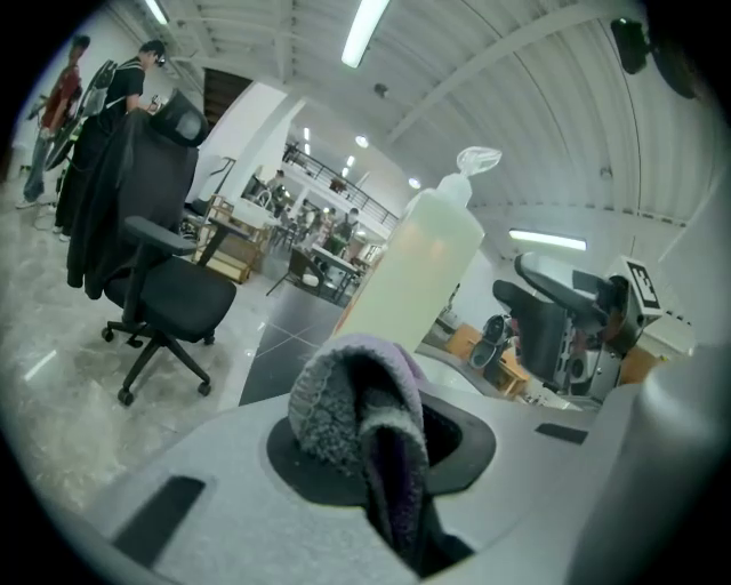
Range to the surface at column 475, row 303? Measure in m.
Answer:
4.22 m
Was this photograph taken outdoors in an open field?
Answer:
No, it was taken indoors.
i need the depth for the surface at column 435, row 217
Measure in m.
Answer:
0.15 m
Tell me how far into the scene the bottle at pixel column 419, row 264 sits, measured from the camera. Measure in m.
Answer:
0.16 m
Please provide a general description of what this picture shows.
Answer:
A fisheye view of a bright, workshop-like indoor space shows a bottle of pale yellowish liquid and a folded grey and purple cloth in the foreground, with a black office chair, people and various equipment beyond.
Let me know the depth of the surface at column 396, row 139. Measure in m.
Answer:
2.24 m
